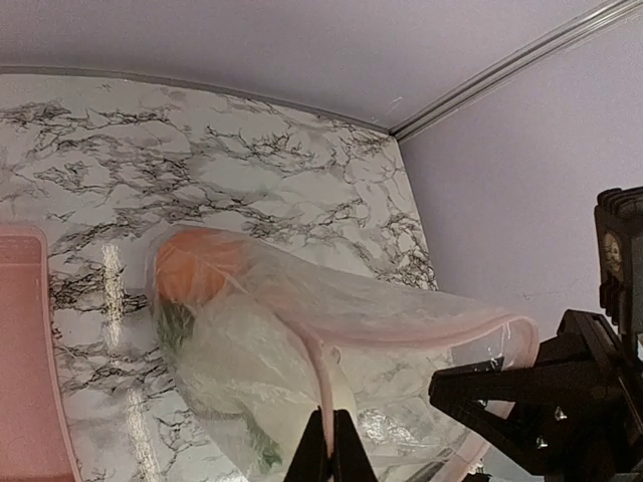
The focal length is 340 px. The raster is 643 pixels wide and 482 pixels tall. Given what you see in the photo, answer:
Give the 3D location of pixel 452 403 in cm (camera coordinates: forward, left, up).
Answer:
(14.2, -5.9, -7.4)

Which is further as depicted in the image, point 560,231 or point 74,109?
point 560,231

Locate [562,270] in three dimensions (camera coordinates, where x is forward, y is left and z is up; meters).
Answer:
(0.532, -0.440, -0.043)

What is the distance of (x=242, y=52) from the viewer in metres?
0.45

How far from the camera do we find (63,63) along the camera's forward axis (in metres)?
0.33

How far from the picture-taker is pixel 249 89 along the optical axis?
1.751 feet

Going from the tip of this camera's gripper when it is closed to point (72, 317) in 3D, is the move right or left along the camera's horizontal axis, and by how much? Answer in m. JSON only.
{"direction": "left", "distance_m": 0.272}

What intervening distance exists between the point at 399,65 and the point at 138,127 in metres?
0.46

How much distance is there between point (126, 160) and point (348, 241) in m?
0.37

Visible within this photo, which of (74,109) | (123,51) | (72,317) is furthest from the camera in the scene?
(123,51)

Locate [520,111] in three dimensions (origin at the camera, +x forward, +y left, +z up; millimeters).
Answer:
(571, -390, 274)

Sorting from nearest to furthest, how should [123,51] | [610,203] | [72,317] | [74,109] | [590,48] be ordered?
[610,203]
[72,317]
[74,109]
[123,51]
[590,48]

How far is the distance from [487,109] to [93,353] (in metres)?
0.79

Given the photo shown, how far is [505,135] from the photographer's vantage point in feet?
1.98

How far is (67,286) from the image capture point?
0.29 m

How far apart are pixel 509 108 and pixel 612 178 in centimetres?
25.2

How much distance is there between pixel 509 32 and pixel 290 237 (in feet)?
1.80

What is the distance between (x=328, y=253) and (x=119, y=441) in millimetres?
396

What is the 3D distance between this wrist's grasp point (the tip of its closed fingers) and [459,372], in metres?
0.08

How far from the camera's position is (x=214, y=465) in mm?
329

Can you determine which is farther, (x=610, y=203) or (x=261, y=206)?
(x=261, y=206)

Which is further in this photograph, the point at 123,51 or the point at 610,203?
the point at 123,51

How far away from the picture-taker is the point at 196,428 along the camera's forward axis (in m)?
0.33

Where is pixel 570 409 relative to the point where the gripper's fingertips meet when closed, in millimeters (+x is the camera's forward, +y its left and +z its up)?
(15, -102, -16)

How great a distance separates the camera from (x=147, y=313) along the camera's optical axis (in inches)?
13.42

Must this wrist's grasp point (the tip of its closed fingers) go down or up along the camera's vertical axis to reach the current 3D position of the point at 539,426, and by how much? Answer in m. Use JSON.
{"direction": "down", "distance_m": 0.032}

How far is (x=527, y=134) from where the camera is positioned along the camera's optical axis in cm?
56.7
